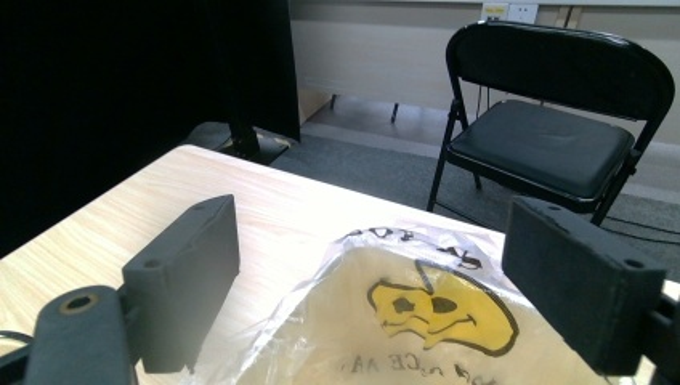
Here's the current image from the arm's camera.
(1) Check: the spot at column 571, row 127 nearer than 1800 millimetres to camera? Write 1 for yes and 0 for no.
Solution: 1
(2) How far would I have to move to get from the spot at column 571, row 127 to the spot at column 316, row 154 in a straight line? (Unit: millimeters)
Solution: 1067
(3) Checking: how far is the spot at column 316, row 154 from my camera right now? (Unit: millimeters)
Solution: 1728
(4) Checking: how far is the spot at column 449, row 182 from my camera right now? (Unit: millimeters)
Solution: 1473
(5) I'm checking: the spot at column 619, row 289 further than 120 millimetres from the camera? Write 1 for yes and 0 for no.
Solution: 0
